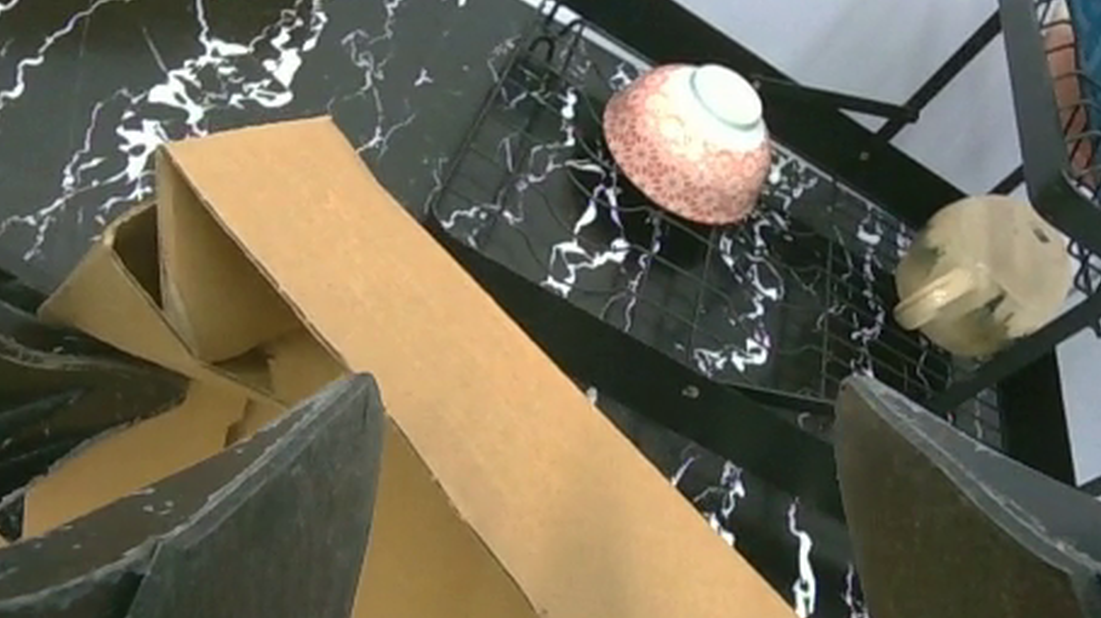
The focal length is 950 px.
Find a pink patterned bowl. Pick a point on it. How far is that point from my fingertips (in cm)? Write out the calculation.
Where the fingertips would meet: at (604, 398), depth ≈ 14.9 cm
Pink patterned bowl: at (689, 144), depth ≈ 57.4 cm
Forward = object depth - fingertip depth = 57.4 - 14.9 = 42.5 cm
Right of the fingertips ≈ 4.6 cm
Down from the fingertips ≈ -9.8 cm
Straight-line distance = sqrt(forward^2 + right^2 + down^2) = sqrt(42.5^2 + 4.6^2 + (-9.8)^2) = 43.9 cm
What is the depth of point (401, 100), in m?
0.565
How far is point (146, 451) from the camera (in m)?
0.264
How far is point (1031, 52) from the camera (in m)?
0.419
